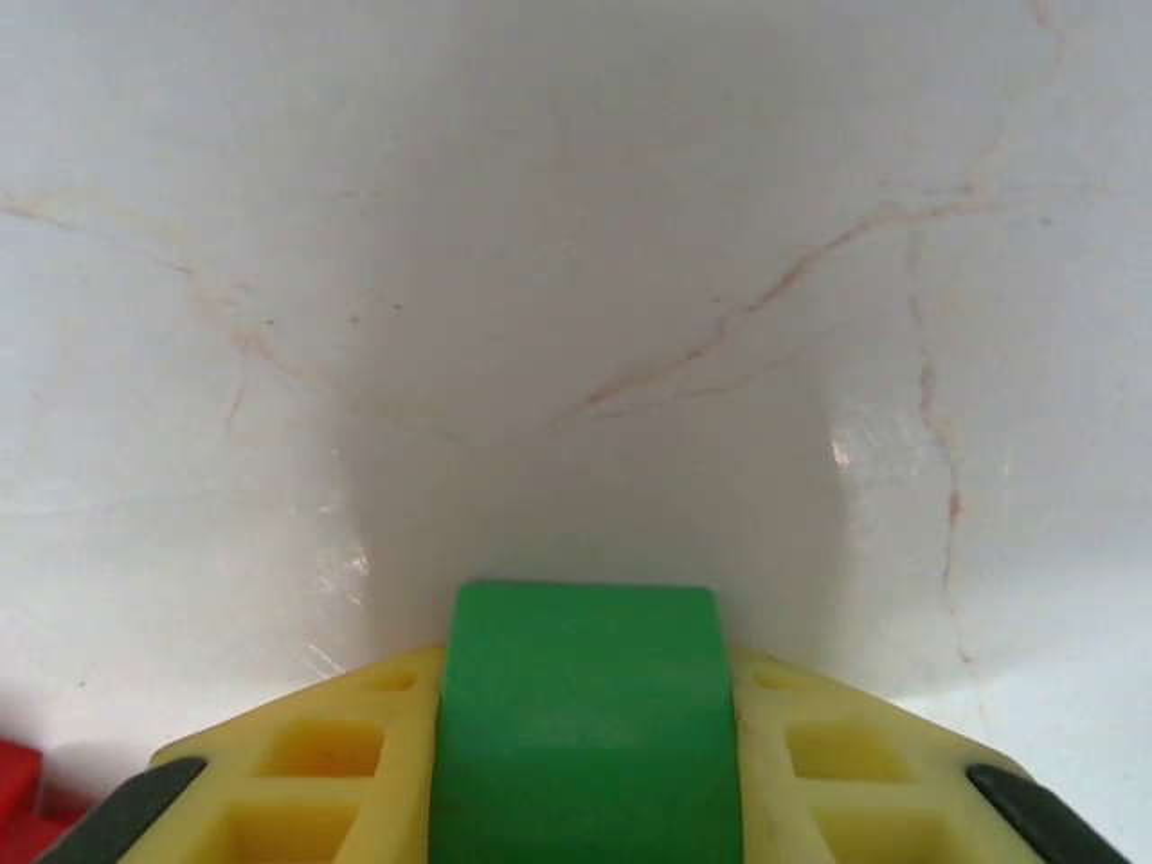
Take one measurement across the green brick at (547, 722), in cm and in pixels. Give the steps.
True size ~ 3.0 cm
Edges: (438, 722), (733, 722)
Apparent size = 733 - 438 = 295 px
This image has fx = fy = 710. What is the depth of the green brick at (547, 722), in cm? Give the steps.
Depth = focal length * true size / apparent size = 710 * 3.0 / 295 = 7.2 cm
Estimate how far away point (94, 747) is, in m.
0.10
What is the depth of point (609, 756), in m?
0.07
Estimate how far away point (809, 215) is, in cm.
6.9
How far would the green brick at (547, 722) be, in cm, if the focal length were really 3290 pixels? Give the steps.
Depth = focal length * true size / apparent size = 3290 * 3.0 / 295 = 33.5 cm
